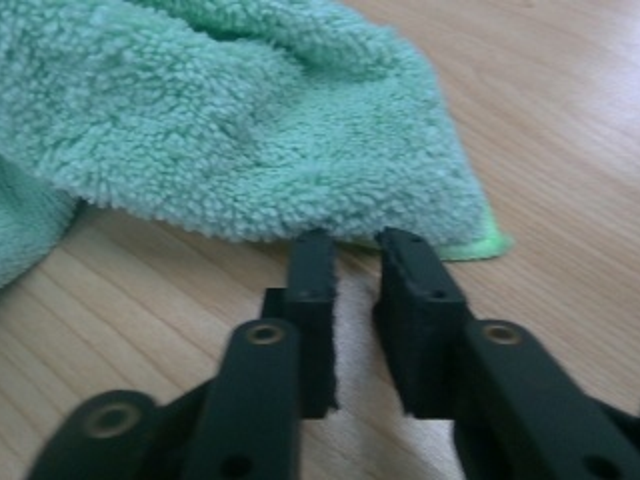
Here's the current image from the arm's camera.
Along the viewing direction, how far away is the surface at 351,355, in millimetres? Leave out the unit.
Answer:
106
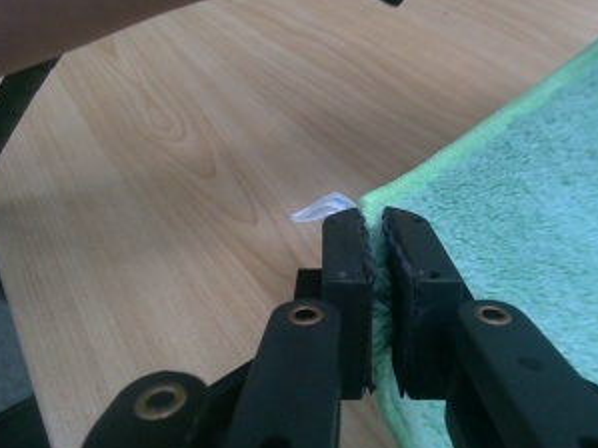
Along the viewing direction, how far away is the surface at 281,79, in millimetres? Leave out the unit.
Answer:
270
